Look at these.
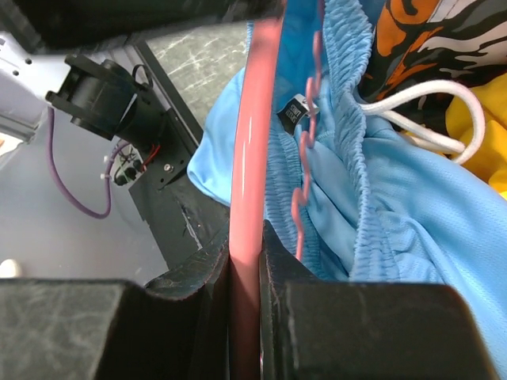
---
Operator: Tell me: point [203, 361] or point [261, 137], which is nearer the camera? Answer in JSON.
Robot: {"answer": "point [203, 361]"}
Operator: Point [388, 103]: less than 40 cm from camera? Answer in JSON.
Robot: {"answer": true}
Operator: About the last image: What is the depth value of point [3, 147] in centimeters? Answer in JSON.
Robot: {"answer_cm": 67.4}
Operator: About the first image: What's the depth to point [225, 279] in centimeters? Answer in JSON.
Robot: {"answer_cm": 9.1}
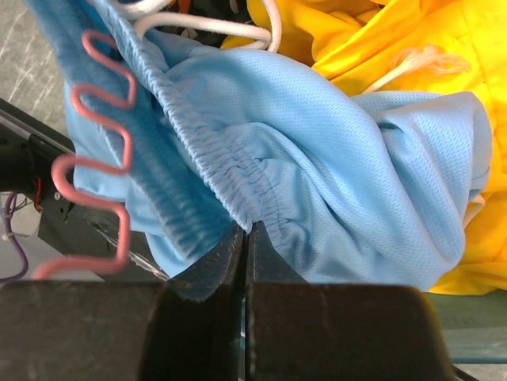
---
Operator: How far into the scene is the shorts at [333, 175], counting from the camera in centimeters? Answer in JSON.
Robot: {"answer_cm": 14.9}
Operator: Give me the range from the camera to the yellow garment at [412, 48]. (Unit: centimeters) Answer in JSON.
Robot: {"answer_cm": 17.1}
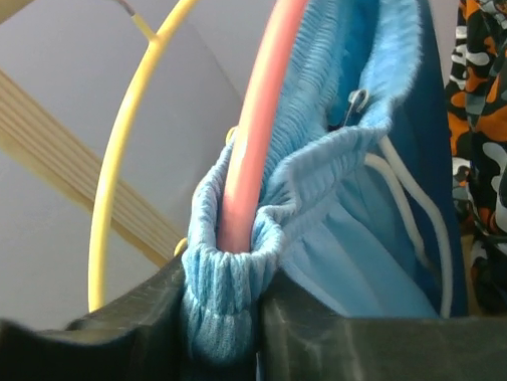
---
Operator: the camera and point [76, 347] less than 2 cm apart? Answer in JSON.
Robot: {"answer": false}
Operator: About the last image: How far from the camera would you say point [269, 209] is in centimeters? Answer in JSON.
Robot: {"answer_cm": 11.0}
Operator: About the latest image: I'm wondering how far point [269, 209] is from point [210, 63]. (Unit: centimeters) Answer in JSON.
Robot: {"answer_cm": 75.7}
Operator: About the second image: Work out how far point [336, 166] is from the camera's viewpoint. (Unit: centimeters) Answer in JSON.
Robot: {"answer_cm": 14.6}
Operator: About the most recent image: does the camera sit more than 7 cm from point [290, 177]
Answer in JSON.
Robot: {"answer": true}
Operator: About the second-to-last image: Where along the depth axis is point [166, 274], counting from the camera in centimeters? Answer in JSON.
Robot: {"answer_cm": 35.5}
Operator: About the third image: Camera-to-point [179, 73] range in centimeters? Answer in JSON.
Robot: {"answer_cm": 75.1}
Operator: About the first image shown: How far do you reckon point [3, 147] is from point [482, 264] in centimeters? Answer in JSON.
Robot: {"answer_cm": 85.9}
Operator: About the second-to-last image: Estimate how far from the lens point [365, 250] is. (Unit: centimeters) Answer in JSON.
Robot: {"answer_cm": 14.9}
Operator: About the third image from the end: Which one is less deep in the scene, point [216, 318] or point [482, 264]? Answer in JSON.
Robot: {"answer": "point [216, 318]"}
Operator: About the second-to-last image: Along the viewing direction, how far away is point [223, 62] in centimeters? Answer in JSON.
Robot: {"answer_cm": 16.0}
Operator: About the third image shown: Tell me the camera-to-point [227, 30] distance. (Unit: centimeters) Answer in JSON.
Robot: {"answer_cm": 74.8}
